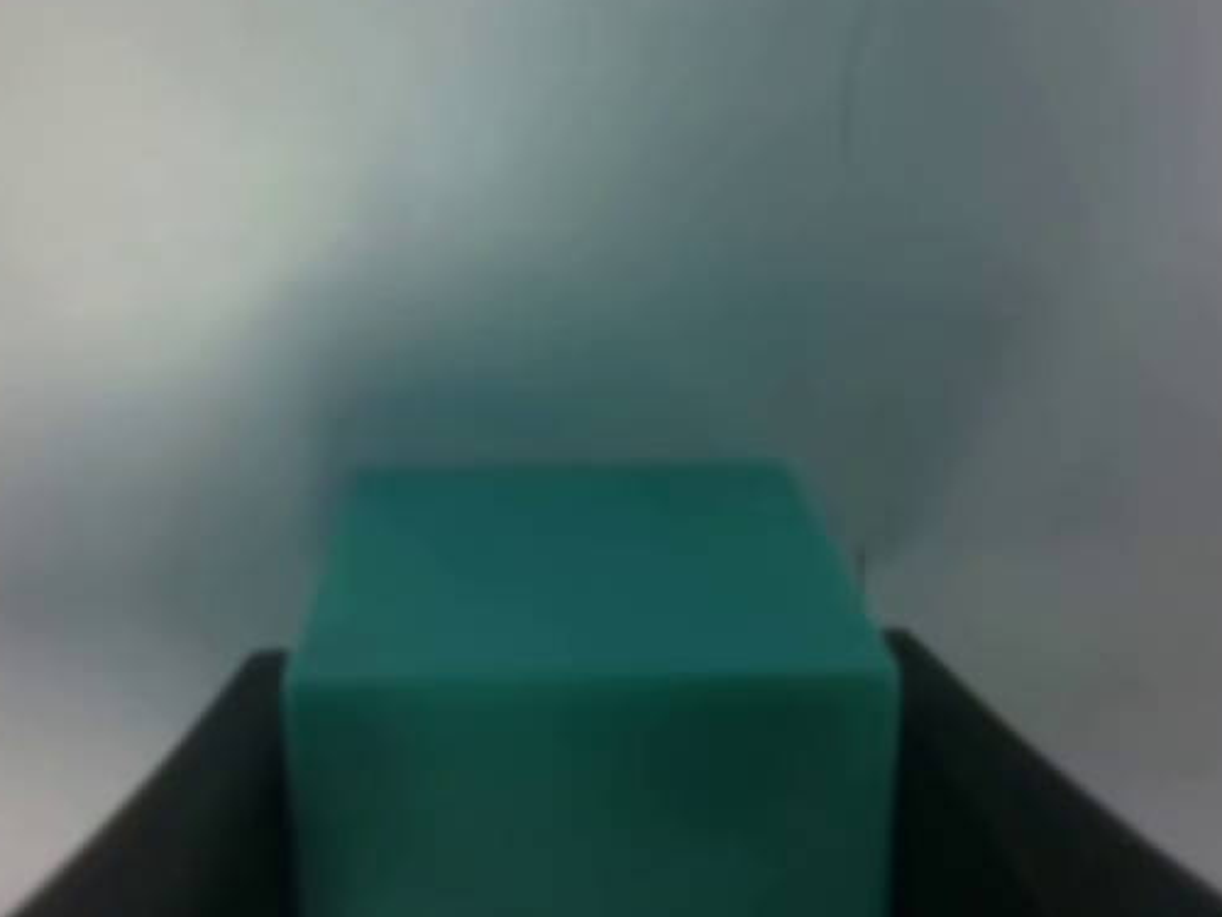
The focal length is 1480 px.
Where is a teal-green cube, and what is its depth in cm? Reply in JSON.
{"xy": [592, 695], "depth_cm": 9.8}
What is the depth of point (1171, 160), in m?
0.130
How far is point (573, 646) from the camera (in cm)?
10.2
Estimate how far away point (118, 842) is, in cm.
9.3
